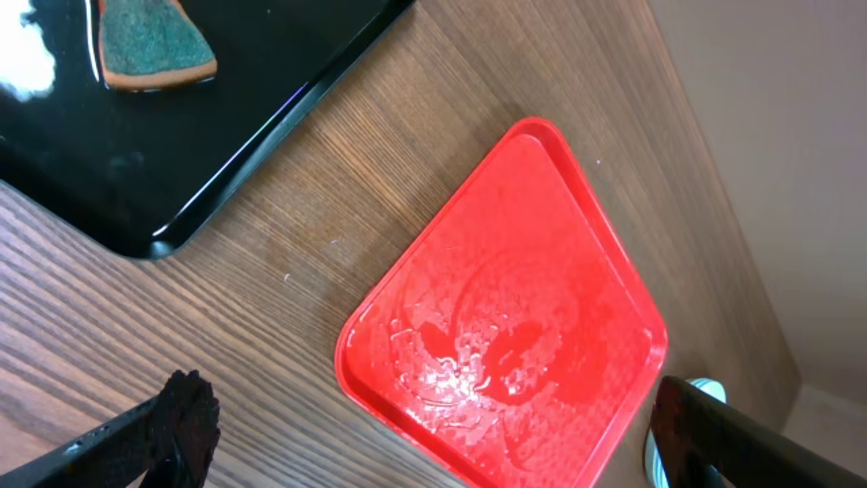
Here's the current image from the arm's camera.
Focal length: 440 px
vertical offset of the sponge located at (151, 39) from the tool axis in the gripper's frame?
Up: 6.8 cm.

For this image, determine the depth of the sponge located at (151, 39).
22.5 cm.

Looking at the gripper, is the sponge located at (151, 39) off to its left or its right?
Left.

